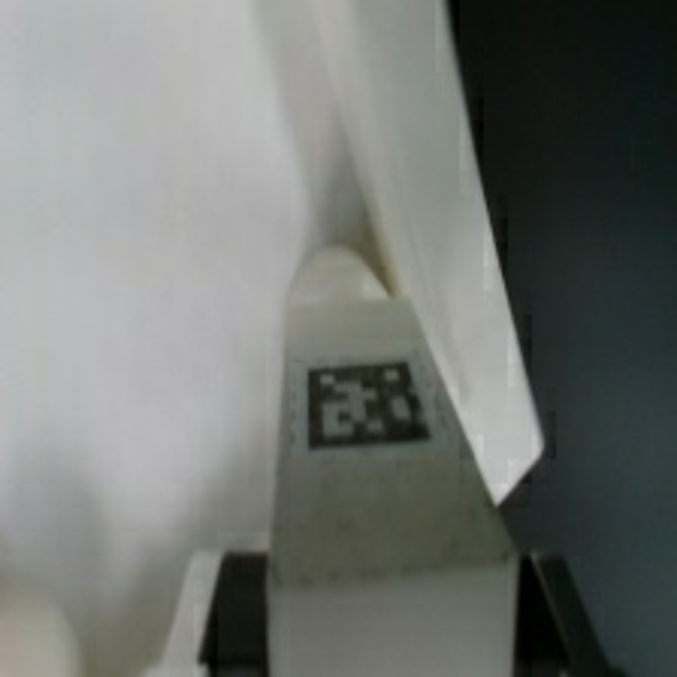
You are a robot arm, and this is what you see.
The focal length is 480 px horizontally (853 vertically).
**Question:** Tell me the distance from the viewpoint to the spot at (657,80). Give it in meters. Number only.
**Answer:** 0.164

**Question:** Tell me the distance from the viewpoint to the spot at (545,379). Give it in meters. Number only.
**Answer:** 0.171

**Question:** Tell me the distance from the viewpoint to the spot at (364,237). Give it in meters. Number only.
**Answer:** 0.151

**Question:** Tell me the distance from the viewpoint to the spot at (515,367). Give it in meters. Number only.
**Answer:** 0.137

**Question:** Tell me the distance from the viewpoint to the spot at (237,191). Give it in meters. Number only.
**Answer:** 0.144

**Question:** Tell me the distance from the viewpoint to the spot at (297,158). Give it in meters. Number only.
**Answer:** 0.145

